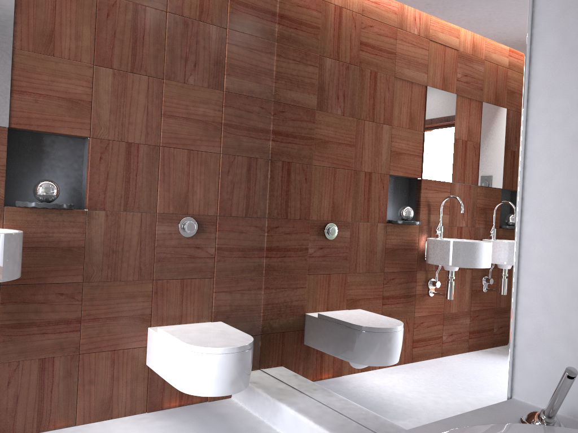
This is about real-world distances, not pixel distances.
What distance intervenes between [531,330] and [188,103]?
5.84ft

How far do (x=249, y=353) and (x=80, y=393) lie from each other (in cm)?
79

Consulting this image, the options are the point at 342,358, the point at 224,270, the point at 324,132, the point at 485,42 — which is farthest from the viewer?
the point at 224,270

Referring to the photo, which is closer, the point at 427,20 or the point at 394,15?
the point at 427,20

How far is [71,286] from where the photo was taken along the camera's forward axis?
7.12ft

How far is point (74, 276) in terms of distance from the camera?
2.17 metres

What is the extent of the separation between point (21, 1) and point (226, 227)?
1.32m

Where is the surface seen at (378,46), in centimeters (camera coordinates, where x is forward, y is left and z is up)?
(206, -37, 70)

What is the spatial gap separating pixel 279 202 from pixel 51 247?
1.10 meters

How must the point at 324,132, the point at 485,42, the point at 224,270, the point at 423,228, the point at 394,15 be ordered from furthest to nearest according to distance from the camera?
1. the point at 224,270
2. the point at 324,132
3. the point at 394,15
4. the point at 423,228
5. the point at 485,42

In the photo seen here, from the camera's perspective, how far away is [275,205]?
265 cm

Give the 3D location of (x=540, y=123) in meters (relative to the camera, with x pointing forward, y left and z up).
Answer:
(1.51, -0.76, 0.28)

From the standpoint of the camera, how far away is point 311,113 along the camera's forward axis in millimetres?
2421

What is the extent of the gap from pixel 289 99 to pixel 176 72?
58 cm

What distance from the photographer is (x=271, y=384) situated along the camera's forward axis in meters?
2.50

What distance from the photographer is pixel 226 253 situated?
2.58 meters

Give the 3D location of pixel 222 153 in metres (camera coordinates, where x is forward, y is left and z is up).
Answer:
(2.55, 0.34, 0.32)

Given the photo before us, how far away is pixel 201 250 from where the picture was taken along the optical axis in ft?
8.23

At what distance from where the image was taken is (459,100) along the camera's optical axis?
1729 mm

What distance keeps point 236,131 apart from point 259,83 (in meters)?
0.30

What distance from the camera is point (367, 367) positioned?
2045mm

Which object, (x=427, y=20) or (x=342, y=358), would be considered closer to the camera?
(x=427, y=20)

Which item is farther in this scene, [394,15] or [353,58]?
[353,58]
